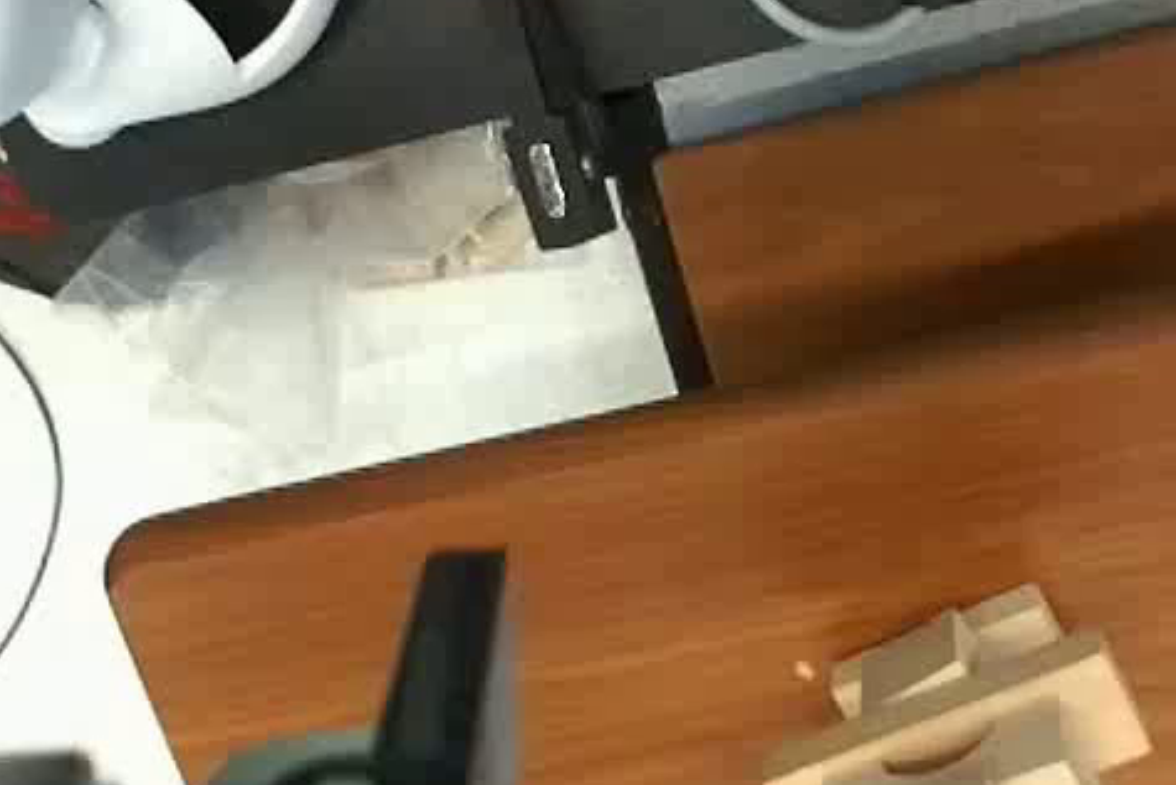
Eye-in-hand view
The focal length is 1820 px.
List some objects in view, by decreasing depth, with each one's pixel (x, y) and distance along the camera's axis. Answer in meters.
- clear plastic bag: [236, 298], 1.174 m
- wooden block: [1021, 620], 0.474 m
- wooden block: [937, 652], 0.460 m

